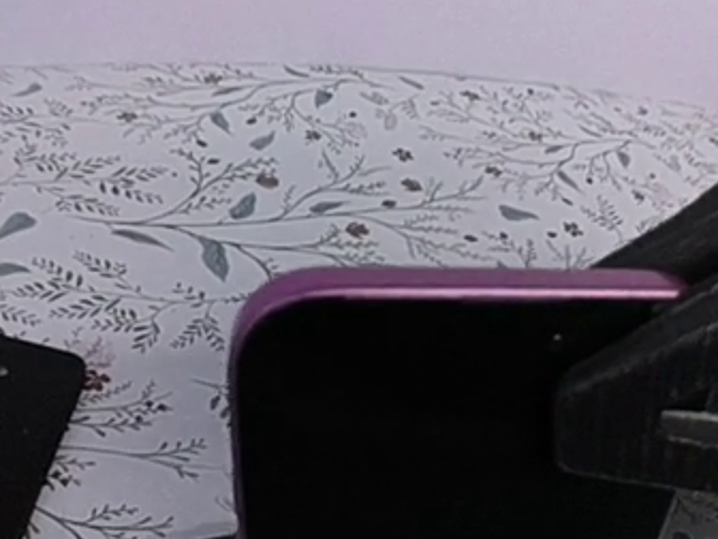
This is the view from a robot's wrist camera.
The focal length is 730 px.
**Question:** Any idea how far the surface at (x=58, y=304) is from the surface at (x=238, y=418) (millimeters)?
**Answer:** 326 mm

**Question:** State how much farther from the camera the surface at (x=127, y=71) is than the surface at (x=82, y=488). [millimeters]
**Answer:** 274 mm

**Question:** How much more depth does the surface at (x=304, y=65) have than the surface at (x=58, y=304) (millimeters)?
**Answer:** 260 mm

